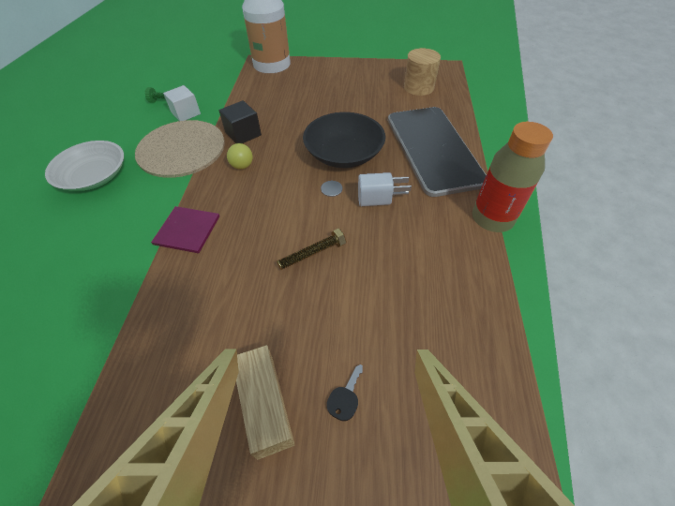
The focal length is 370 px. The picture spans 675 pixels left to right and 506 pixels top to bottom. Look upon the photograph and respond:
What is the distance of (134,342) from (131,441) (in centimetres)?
7.6

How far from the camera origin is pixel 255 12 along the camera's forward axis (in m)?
0.49

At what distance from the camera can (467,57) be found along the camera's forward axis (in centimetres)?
57.3

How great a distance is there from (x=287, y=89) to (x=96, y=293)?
359 millimetres

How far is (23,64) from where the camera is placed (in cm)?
58.0

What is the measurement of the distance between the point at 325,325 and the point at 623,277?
4.048 ft

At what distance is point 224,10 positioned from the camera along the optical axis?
0.69 meters

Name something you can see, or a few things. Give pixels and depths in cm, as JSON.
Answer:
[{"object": "tile", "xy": [186, 230], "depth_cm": 36.7}, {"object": "block", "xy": [262, 404], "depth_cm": 24.9}, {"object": "plug", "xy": [380, 188], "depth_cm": 36.5}, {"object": "key", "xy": [344, 398], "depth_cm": 27.0}, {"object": "ball", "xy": [239, 156], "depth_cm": 40.5}, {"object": "bolt", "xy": [313, 249], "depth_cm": 34.2}]

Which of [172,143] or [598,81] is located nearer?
[172,143]

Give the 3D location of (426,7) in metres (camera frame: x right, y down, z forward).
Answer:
(0.163, -0.452, 0.688)

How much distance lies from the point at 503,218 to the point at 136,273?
1.126 ft

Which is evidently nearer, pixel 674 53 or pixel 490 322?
pixel 490 322

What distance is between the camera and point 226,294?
1.074 ft

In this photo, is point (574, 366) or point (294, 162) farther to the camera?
point (574, 366)

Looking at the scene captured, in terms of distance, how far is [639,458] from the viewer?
864mm

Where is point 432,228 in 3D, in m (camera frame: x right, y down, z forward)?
(0.094, -0.025, 0.370)

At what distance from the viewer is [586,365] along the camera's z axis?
3.264ft

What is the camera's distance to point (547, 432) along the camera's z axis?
0.26 metres
